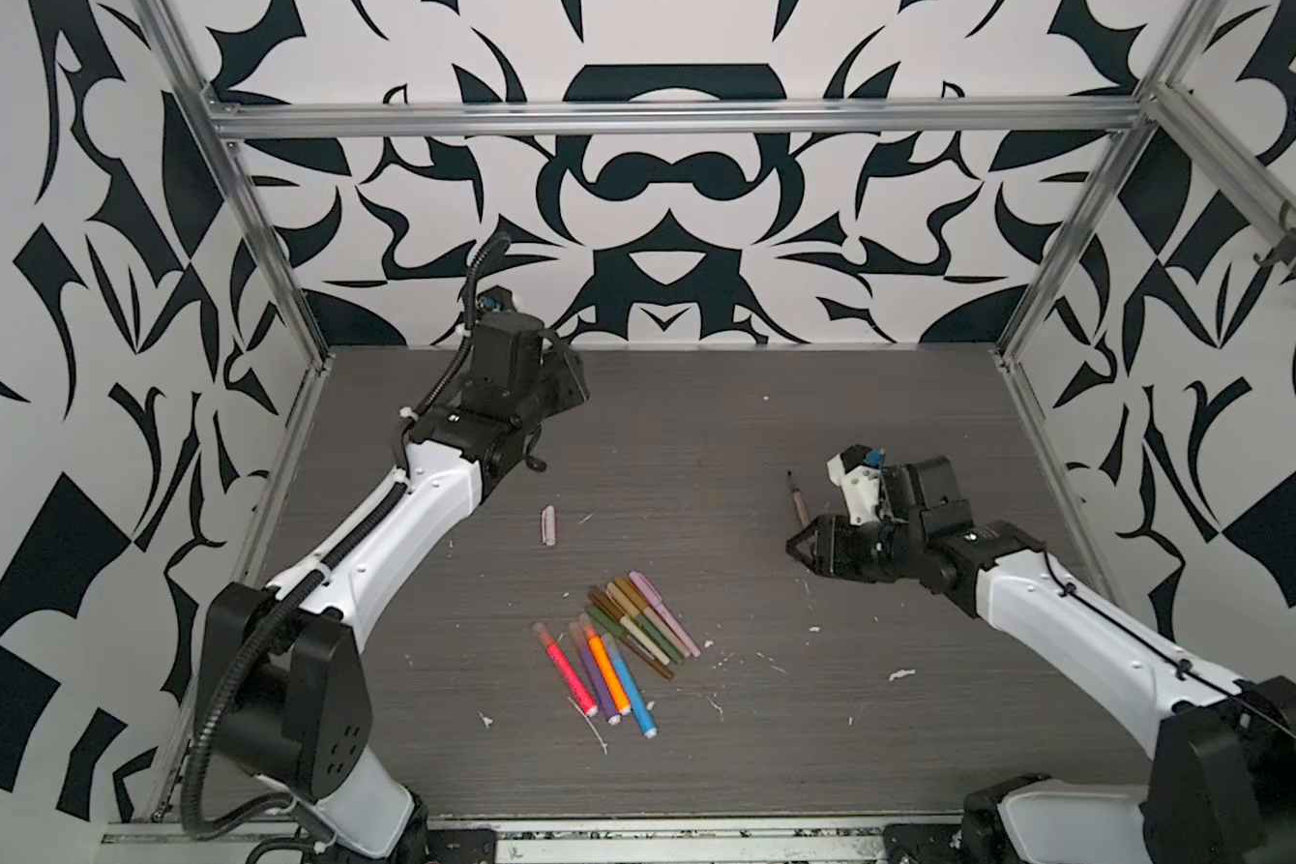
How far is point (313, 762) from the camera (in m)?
0.452
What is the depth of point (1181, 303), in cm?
89.4
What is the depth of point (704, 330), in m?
1.256
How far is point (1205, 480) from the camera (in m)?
0.864
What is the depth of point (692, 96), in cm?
94.7
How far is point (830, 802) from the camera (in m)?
0.799
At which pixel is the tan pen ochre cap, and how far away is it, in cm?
(618, 580), 95.5 cm
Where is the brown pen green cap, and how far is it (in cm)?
(610, 627), 91.5 cm
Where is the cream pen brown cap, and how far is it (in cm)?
(596, 594), 94.3 cm
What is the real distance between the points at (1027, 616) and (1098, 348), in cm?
66.8
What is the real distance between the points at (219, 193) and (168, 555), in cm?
49.2
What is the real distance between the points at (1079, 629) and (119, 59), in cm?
107.9
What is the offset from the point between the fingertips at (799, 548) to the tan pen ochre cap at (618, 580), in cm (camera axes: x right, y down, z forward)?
-21.7, 5.6, 8.5
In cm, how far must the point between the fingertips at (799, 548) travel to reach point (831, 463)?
11.1
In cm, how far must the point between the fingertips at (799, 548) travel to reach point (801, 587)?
11.3
